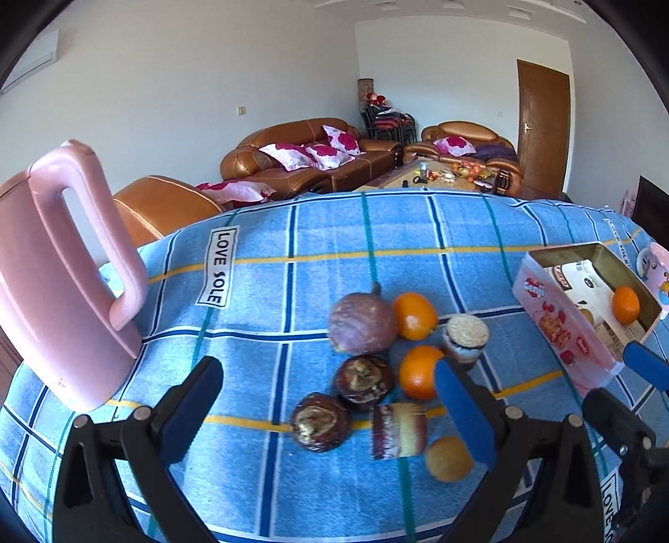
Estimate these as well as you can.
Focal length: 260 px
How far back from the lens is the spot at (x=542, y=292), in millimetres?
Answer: ~167 mm
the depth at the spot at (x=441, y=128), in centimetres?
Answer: ~285.1 cm
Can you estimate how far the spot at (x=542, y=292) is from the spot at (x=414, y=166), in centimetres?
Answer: ~189.2 cm
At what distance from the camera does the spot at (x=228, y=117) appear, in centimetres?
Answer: ~191.5 cm
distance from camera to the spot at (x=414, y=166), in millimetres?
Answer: ~1739 mm
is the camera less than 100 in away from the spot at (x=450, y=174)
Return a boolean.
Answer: true
